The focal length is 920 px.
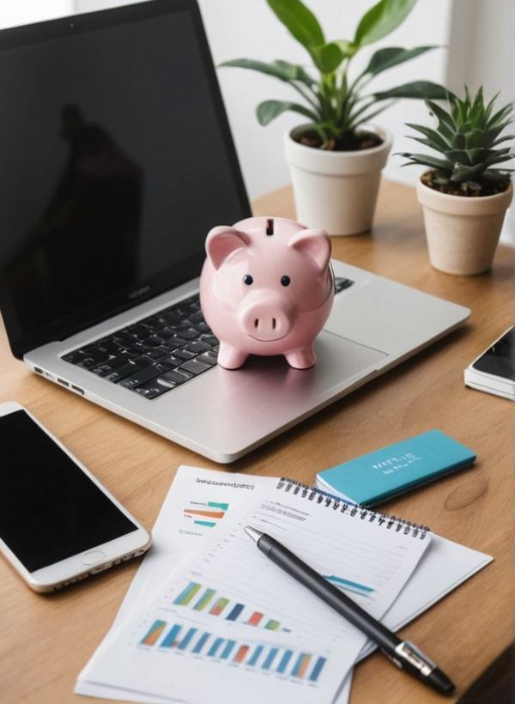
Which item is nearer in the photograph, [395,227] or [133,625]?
[133,625]

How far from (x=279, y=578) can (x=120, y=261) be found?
47 centimetres

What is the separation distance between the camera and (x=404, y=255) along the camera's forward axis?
47.9 inches

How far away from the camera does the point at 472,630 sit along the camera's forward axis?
2.11 ft

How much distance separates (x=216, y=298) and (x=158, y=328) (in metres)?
0.15

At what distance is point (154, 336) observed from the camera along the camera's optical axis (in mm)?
979

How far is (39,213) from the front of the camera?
3.13ft

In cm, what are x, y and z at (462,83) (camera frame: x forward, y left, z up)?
(159, -36, 47)

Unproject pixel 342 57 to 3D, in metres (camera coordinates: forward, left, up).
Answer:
(1.16, -0.11, 0.37)

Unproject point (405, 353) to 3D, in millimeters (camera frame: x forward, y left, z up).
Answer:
(958, -155, -1)

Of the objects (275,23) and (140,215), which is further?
(275,23)

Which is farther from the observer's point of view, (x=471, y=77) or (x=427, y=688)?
(x=471, y=77)

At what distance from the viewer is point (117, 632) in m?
0.63

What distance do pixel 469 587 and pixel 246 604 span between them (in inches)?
6.6

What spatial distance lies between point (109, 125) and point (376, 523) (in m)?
0.54

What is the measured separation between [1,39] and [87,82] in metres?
0.11

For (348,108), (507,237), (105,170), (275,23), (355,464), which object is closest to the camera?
(355,464)

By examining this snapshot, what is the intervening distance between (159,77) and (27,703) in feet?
2.38

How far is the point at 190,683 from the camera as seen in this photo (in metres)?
0.59

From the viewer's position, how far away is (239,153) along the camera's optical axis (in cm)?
213

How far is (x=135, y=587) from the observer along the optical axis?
68 cm

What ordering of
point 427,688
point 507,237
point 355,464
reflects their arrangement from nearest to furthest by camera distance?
point 427,688 → point 355,464 → point 507,237

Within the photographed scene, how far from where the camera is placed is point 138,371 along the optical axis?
92 cm
